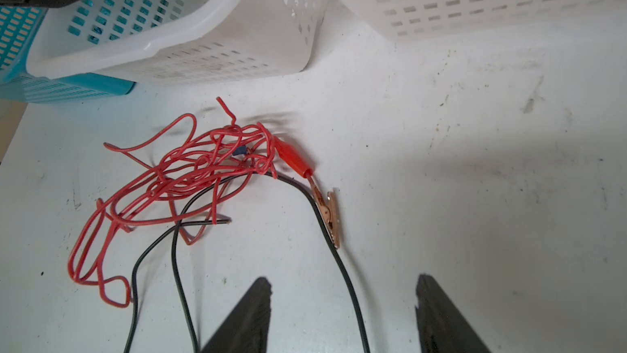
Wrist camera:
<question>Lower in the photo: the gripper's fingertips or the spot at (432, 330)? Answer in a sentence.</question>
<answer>The spot at (432, 330) is lower in the photo.</answer>
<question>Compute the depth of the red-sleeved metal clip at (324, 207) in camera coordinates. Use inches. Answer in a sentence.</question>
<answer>Along the camera's viewing axis, the red-sleeved metal clip at (324, 207) is 7.2 inches out.</answer>
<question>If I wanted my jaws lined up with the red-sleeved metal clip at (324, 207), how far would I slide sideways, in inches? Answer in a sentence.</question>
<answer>To line the gripper up with the red-sleeved metal clip at (324, 207), it needs to move 0.4 inches to the left.</answer>
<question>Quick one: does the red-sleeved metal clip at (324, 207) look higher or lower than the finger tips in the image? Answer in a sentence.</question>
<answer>The red-sleeved metal clip at (324, 207) is higher in the image.</answer>
